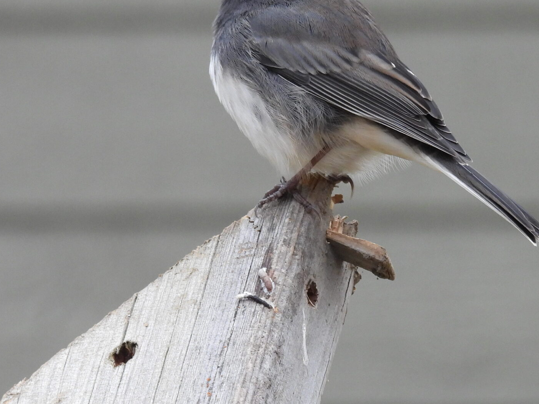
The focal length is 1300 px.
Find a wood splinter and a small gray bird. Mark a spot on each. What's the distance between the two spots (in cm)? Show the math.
Wood splinter: at (358, 249), depth ≈ 34.4 cm
Small gray bird: at (326, 79), depth ≈ 43.9 cm
Offset in the image plane ≈ 5.0 cm
Depth offset = 43.9 - 34.4 = 9.5 cm
Straight-line distance = sqrt(offset in the image plane^2 + depth offset^2) = sqrt(5.0^2 + 9.5^2) = 10.7 cm
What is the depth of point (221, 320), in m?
0.319
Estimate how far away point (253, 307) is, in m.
0.320
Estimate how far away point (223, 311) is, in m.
0.320
